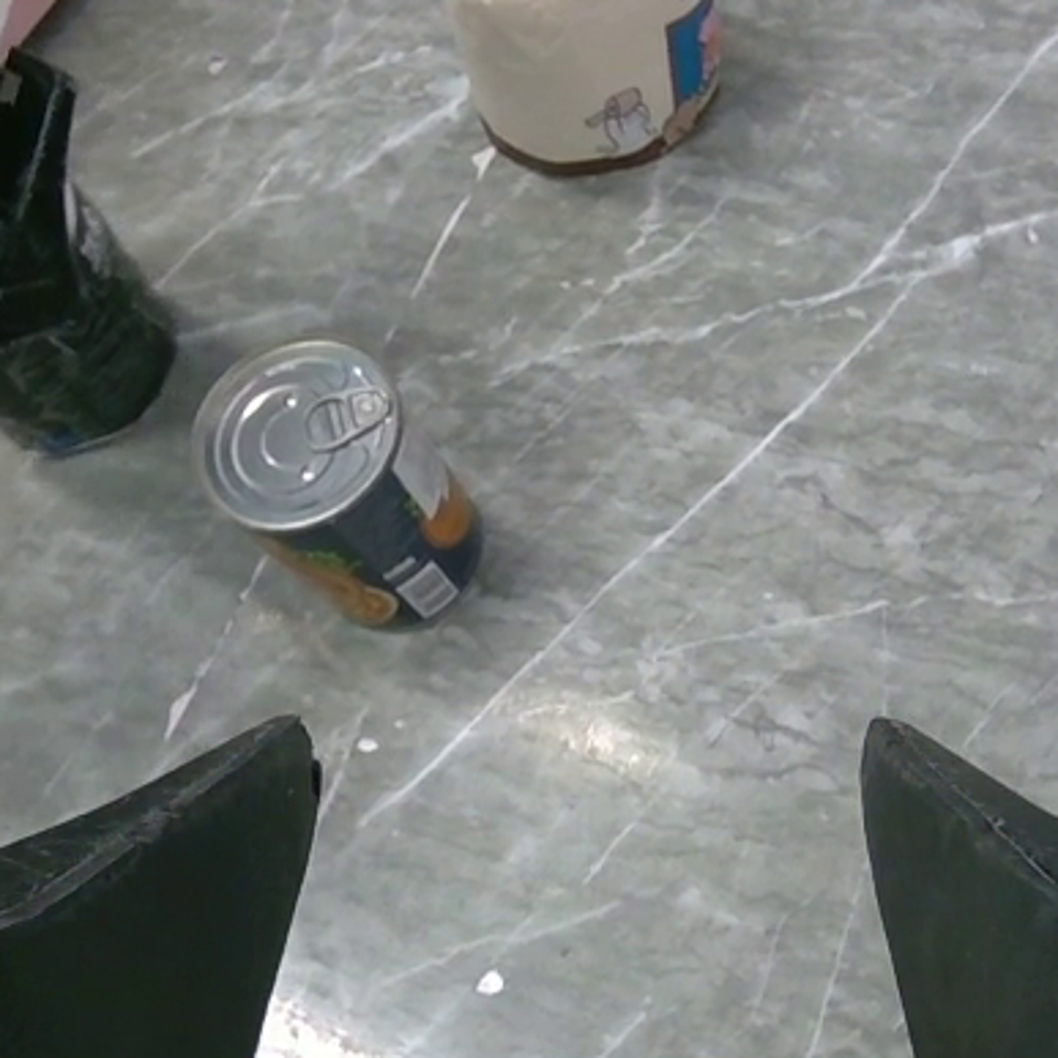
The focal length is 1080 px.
Tell me how wide the tin can near column 313, row 455 is. Measure in cm. Use a full sentence.
The width across the tin can near column 313, row 455 works out to 6.4cm.
how long is the tin can near column 313, row 455
Measure in cm. Use a full sentence.
Judging from the image, the tin can near column 313, row 455 is about 12.1cm long.
I need to know which is nearer the camera, the cream-wrapped roll near column 591, row 56 or the tin can near column 313, row 455. Use a full sentence.
Between the cream-wrapped roll near column 591, row 56 and the tin can near column 313, row 455, the one closer to the camera is the tin can.
